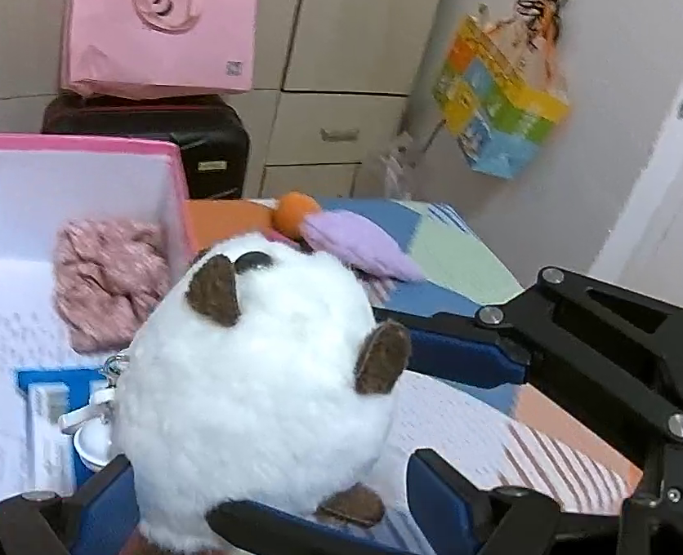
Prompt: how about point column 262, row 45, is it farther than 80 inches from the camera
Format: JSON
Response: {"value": false}

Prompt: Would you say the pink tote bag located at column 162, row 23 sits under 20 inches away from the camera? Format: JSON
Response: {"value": false}

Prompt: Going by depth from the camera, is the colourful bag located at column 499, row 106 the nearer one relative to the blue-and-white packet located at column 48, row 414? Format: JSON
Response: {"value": false}

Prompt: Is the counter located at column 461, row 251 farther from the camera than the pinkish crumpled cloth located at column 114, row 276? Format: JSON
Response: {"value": true}

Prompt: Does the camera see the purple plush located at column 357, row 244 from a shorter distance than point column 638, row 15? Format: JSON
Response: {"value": true}

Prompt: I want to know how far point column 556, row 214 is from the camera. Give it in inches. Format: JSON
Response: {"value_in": 41.7}

